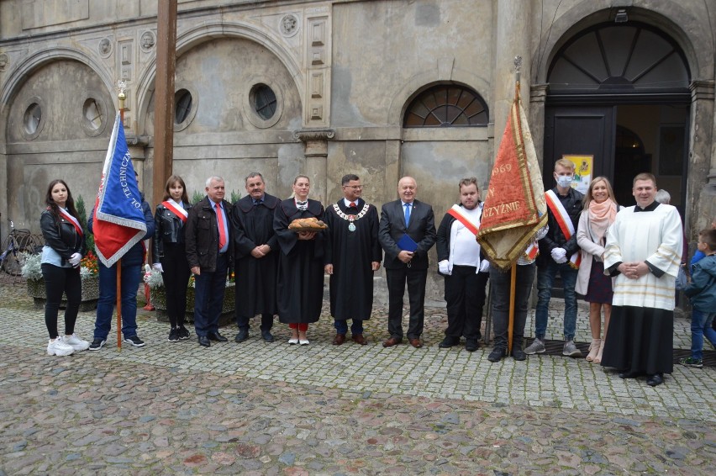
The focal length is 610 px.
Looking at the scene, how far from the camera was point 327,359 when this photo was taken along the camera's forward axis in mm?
6535

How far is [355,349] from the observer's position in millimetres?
7023

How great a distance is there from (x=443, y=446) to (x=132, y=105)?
10.7 meters

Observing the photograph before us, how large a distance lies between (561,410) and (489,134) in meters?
5.96

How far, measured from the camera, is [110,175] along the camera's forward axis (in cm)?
675

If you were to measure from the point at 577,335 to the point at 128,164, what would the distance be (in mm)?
5957

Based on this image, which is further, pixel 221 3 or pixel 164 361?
pixel 221 3

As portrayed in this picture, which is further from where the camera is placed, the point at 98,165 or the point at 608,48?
the point at 98,165

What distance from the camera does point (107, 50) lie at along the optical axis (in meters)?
12.9

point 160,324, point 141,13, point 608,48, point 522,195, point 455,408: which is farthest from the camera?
point 141,13

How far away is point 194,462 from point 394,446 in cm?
133

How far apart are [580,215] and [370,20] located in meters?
5.73

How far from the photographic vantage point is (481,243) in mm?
6434

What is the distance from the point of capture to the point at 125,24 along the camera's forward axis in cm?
1256

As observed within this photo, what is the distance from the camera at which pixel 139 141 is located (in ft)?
41.2

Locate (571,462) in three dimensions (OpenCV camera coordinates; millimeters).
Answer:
(1386, 1452, 3959)

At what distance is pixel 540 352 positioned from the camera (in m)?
6.83

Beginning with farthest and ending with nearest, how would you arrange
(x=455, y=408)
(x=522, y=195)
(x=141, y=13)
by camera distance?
(x=141, y=13) > (x=522, y=195) > (x=455, y=408)

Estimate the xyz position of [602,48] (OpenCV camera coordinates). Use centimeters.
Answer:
(395, -307, 989)

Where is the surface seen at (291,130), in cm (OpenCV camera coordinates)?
(-125, -200, 1142)

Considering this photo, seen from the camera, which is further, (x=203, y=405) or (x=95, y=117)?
(x=95, y=117)

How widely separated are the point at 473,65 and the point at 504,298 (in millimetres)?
4921

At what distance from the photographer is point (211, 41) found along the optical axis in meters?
12.1
